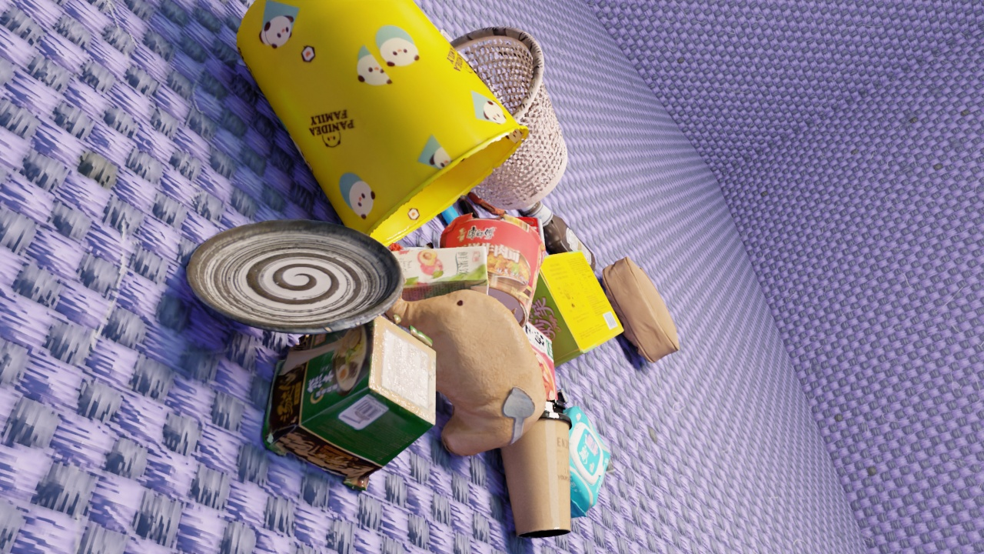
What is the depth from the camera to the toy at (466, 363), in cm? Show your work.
Edge pixels: (441, 295), (507, 446)
Actual size across the line of sight: about 17.5 cm
Size in the image = sqrt((507 - 441)^2 + (446 - 295)^2) = 165 px
Focal length: about 710 px
Depth = focal length * actual size / size in the image = 710 * 17.5 / 165 = 75.3 cm
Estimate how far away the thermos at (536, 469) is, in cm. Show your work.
Edge pixels: (547, 401), (549, 536)
Actual size across the line of sight: about 15.5 cm
Size in the image = sqrt((549 - 547)^2 + (536 - 401)^2) = 135 px
Depth = focal length * actual size / size in the image = 710 * 15.5 / 135 = 81.5 cm
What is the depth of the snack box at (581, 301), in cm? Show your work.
Edge pixels: (545, 256), (595, 347)
Actual size across the line of sight: about 16.3 cm
Size in the image = sqrt((595 - 545)^2 + (347 - 256)^2) = 104 px
Depth = focal length * actual size / size in the image = 710 * 16.3 / 104 = 111.3 cm
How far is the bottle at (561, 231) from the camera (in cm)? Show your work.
Edge pixels: (534, 204), (593, 270)
Actual size across the line of sight: about 15.9 cm
Size in the image = sqrt((593 - 534)^2 + (270 - 204)^2) = 89 px
Depth = focal length * actual size / size in the image = 710 * 15.9 / 89 = 126.8 cm
